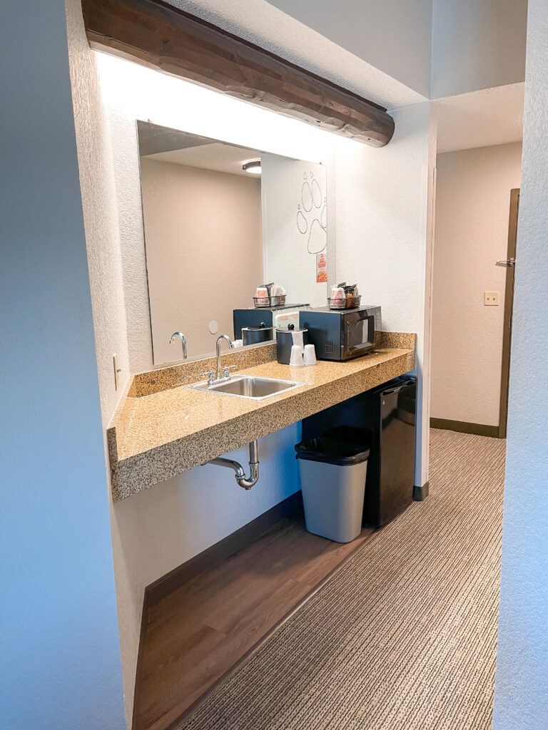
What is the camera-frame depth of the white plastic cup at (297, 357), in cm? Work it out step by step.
Edge pixels: (298, 345), (296, 367)
Real span across the line of sight: about 11.8 cm
Span in the image = sqrt((298 - 296)^2 + (367 - 345)^2) = 22 px
Focal length: about 520 px
Distance = focal length * real span / span in the image = 520 * 11.8 / 22 = 278.9 cm
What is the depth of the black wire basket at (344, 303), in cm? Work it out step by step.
Edge pixels: (327, 303), (360, 301)
Real span across the line of sight: about 18.8 cm
Span in the image = sqrt((360 - 327)^2 + (303 - 301)^2) = 33 px
Distance = focal length * real span / span in the image = 520 * 18.8 / 33 = 296.2 cm
